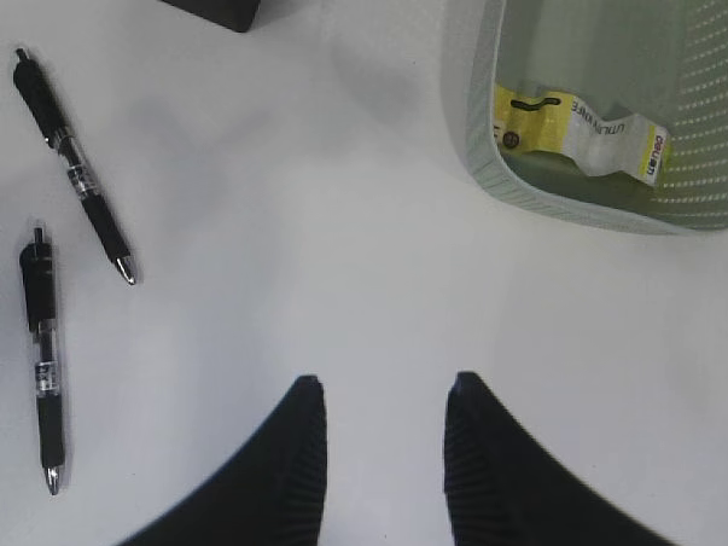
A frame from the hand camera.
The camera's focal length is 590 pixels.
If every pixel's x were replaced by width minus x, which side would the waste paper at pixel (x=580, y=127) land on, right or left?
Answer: left
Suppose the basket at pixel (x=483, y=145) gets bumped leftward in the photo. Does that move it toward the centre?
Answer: yes
